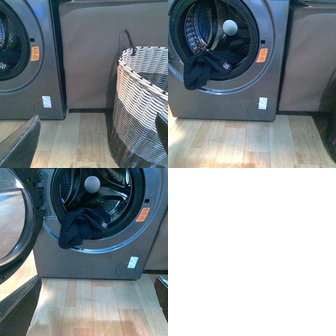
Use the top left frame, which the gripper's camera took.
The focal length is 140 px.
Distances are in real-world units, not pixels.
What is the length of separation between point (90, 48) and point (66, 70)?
0.506 feet

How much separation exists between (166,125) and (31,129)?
84mm

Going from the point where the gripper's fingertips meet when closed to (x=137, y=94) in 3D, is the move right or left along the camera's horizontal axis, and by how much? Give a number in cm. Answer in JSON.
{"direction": "right", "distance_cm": 13.7}

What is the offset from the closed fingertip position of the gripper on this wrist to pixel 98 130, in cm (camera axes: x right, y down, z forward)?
(6.9, 22.6, 64.6)

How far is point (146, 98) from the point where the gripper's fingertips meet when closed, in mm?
296

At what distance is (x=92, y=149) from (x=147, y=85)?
1.498ft

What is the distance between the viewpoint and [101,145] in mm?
672

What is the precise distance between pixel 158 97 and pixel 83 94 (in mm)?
437

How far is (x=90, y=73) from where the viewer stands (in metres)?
0.64

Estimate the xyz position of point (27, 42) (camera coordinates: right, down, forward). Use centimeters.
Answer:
(-23.7, -17.6, 58.3)

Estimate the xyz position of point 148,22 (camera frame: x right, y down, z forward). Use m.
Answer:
(0.242, -0.230, 0.522)

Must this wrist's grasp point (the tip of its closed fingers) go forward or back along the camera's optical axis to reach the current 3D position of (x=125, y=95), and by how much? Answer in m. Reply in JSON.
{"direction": "forward", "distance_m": 0.326}

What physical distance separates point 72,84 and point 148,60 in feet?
1.17

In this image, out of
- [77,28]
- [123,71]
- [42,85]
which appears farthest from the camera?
[42,85]

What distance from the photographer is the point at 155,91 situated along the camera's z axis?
0.32 meters

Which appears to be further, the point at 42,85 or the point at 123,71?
the point at 42,85

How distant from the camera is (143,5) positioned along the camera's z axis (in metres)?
0.49

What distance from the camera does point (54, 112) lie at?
2.464ft

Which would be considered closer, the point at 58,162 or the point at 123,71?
the point at 123,71

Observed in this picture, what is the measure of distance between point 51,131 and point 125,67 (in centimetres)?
54.2

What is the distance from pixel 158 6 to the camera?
49.3cm

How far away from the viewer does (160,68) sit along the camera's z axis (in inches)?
23.95

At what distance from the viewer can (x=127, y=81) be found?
40.2cm

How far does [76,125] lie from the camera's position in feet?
2.53

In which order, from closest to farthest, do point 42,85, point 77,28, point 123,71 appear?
1. point 123,71
2. point 77,28
3. point 42,85

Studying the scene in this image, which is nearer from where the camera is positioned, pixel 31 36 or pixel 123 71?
pixel 123 71

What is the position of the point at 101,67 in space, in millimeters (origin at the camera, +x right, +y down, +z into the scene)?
(80, -74, 622)
